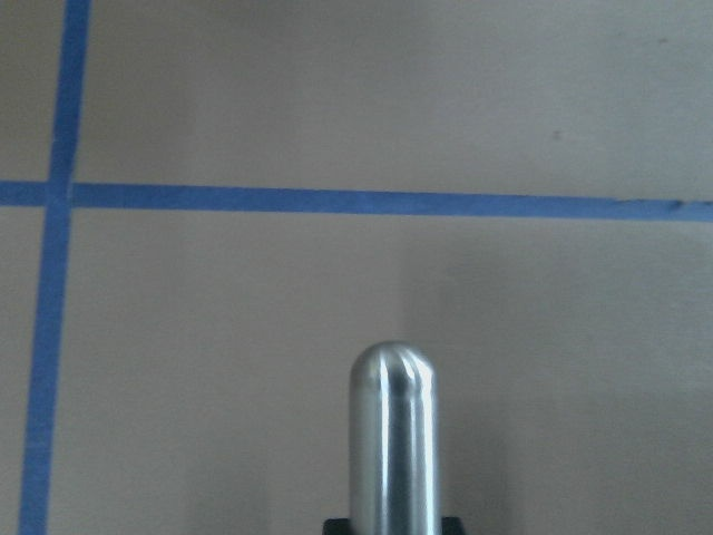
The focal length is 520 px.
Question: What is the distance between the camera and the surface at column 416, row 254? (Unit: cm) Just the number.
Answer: 22.5

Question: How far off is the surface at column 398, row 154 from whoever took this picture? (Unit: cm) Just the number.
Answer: 22.9

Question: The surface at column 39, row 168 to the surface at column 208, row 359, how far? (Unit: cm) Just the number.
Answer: 10.2

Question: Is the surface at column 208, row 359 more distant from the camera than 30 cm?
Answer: no

